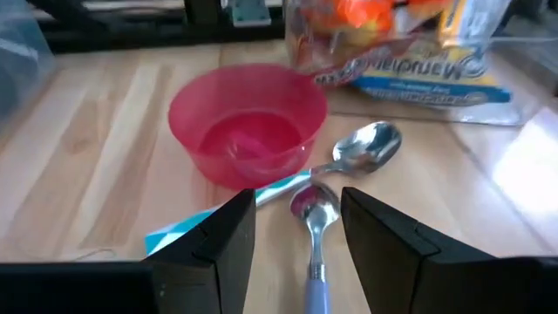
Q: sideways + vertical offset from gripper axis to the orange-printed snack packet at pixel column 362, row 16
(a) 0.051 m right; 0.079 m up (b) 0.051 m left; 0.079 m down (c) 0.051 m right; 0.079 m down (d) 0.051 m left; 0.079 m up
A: a
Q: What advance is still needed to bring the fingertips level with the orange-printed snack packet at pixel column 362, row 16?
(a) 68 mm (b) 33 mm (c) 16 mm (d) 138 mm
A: d
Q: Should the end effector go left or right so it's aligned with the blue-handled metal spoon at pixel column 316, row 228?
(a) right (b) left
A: a
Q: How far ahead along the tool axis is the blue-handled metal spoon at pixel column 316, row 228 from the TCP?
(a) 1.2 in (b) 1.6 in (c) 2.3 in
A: c
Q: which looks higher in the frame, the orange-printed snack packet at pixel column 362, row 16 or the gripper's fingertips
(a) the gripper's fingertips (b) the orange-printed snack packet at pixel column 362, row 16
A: b
